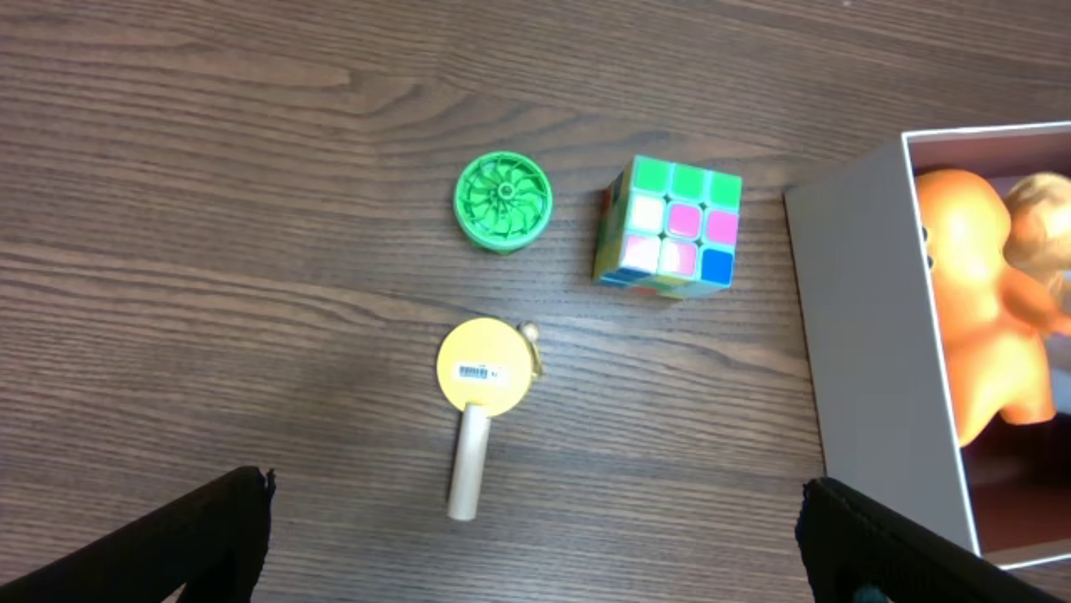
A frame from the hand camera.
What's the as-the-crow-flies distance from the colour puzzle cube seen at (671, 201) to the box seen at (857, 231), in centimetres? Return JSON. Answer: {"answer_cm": 9.7}
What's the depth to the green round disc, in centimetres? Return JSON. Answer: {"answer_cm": 28.0}
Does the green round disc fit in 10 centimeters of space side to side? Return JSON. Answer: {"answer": true}
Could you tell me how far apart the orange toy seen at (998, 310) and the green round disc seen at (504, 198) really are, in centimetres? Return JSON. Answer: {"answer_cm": 25.4}
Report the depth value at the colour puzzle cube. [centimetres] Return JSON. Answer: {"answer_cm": 26.0}
